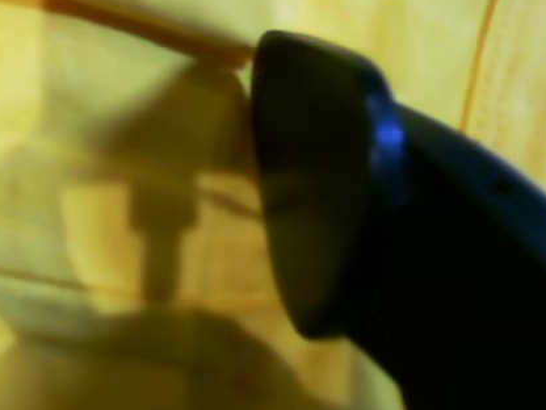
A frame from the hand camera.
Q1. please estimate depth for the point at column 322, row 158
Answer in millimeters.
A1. The camera is 93 millimetres from the point at column 322, row 158.

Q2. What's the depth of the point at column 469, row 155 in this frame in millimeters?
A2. It's roughly 85 millimetres from the lens.

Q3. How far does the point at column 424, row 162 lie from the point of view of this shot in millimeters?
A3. The depth is 83 millimetres.

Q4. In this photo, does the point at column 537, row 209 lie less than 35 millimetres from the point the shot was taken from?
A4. No.

